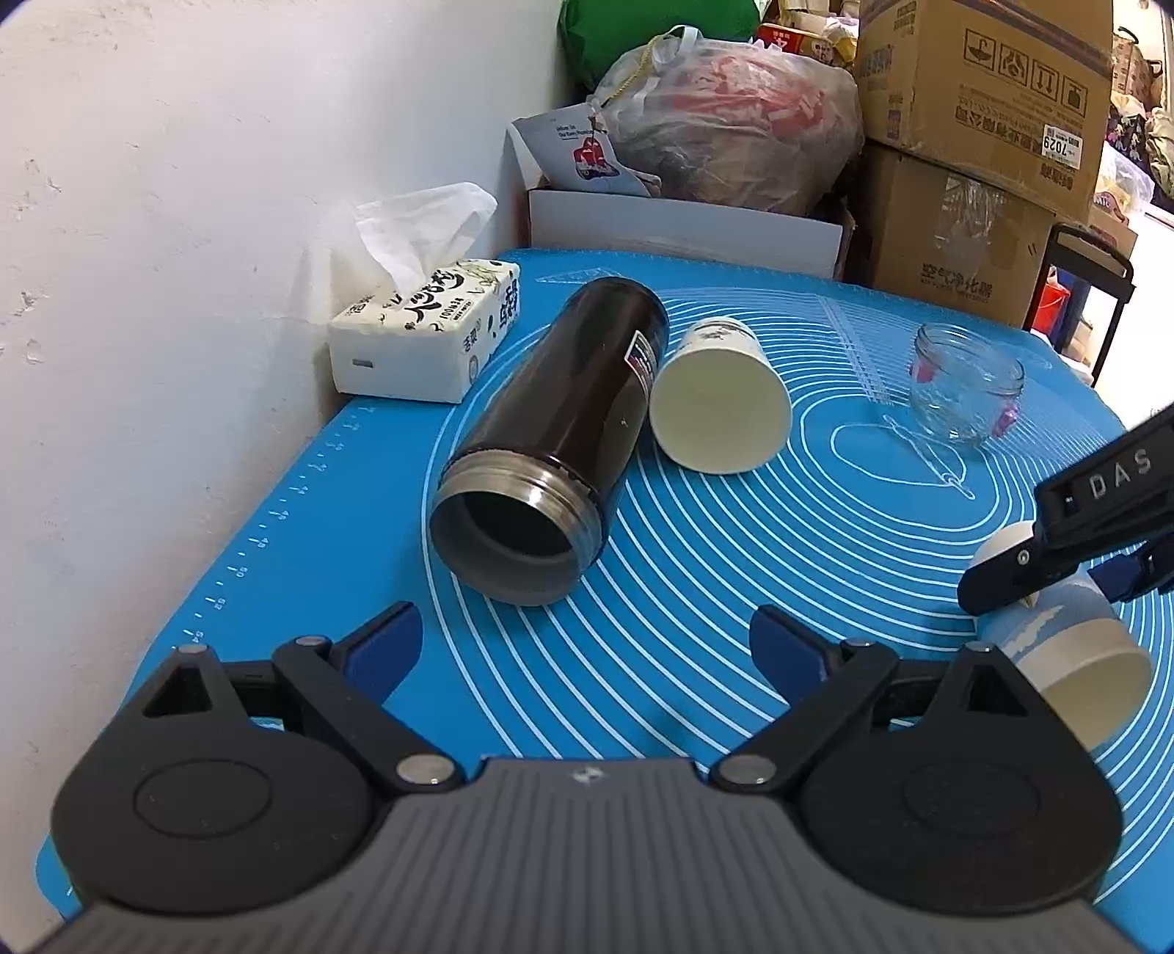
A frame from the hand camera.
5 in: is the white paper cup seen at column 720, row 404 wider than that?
no
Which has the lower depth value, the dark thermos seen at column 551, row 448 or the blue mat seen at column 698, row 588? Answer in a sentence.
Of the dark thermos seen at column 551, row 448 and the blue mat seen at column 698, row 588, nearest the camera position is the dark thermos.
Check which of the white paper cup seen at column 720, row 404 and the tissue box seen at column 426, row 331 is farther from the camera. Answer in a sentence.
In terms of distance to the camera, between the white paper cup seen at column 720, row 404 and the tissue box seen at column 426, row 331 the larger belongs to the tissue box.
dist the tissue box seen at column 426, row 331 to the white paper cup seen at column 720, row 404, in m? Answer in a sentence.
The tissue box seen at column 426, row 331 and the white paper cup seen at column 720, row 404 sit about 0.164 m from each other.
